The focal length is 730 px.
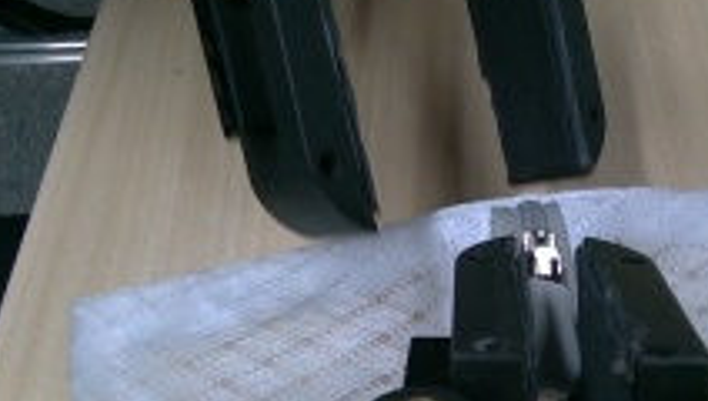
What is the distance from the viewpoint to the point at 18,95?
117.0cm

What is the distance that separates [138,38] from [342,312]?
4.67 inches

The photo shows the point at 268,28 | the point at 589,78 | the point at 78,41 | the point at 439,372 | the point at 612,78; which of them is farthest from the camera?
the point at 78,41

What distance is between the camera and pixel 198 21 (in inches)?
4.52

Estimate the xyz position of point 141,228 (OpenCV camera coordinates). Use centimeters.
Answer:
(-5.2, 0.7, 19.3)

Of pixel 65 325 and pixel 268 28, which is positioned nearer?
pixel 268 28

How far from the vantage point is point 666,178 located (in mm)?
176

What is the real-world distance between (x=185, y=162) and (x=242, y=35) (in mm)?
96

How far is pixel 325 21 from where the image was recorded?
110mm

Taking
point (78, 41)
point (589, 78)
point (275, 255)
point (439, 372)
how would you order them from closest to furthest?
point (439, 372), point (589, 78), point (275, 255), point (78, 41)

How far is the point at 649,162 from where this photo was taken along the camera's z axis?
179mm

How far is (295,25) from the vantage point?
0.11 meters

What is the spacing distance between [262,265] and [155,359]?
31 millimetres

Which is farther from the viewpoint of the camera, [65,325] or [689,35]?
[689,35]

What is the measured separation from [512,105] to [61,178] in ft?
0.41

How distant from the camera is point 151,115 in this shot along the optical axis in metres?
0.21

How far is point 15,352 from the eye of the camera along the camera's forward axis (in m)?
0.18

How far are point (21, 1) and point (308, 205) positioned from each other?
48.03 inches

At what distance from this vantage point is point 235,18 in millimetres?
112

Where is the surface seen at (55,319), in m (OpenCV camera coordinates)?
(-0.068, 0.028, 0.181)

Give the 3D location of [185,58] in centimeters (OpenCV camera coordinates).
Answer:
(-4.8, -4.1, 22.6)

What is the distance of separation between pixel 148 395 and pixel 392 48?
0.12 m

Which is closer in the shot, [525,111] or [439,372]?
[439,372]
